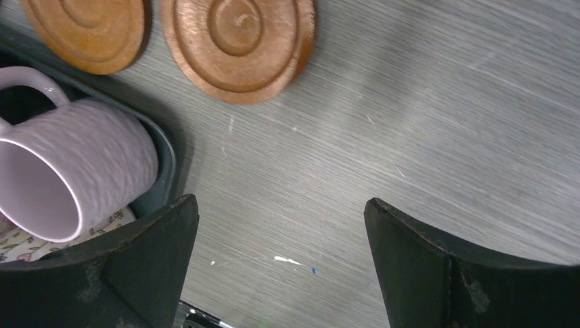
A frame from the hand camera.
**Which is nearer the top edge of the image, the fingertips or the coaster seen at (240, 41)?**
The coaster seen at (240, 41).

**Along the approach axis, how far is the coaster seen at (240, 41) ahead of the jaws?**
11.5 cm.

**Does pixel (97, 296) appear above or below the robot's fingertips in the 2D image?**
Below.

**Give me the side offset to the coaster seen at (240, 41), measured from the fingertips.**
2.8 cm left.

